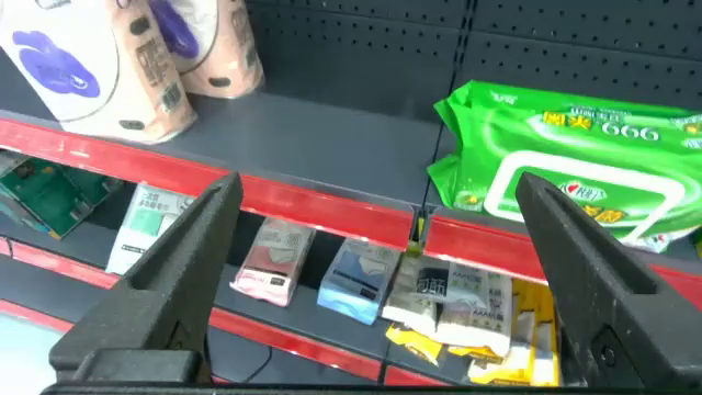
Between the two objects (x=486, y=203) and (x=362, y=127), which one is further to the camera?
(x=362, y=127)

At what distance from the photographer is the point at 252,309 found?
2.367 feet

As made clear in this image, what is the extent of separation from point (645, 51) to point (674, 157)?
1.032ft

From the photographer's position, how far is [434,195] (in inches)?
13.79

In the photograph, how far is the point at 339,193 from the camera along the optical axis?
1.172ft

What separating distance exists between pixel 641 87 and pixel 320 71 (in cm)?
42.5

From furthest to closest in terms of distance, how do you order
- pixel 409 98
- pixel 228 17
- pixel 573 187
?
pixel 409 98 → pixel 228 17 → pixel 573 187

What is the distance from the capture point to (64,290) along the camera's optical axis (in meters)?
1.140

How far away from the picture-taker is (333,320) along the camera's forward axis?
0.699 m

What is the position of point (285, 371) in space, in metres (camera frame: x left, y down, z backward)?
(0.175, 0.466, -1.001)

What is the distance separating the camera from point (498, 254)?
0.327 meters

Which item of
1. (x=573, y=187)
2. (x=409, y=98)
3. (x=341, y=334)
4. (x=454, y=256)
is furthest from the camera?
(x=341, y=334)

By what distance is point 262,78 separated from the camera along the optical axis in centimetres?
48.9

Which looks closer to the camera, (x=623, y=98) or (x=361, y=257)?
(x=623, y=98)

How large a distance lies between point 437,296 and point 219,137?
0.448m

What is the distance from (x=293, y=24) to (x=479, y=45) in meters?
0.276

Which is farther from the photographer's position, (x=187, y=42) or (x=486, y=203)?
(x=187, y=42)

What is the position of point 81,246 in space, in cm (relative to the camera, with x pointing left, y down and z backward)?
(59.5, 10.3, -81.7)

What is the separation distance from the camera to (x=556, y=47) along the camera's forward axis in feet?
1.582

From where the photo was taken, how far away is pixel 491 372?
61.3cm

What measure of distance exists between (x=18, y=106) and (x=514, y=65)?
0.665 meters

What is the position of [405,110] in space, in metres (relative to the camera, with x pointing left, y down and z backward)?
(-0.068, -0.111, -0.460)

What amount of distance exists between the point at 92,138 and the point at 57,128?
5.7 cm
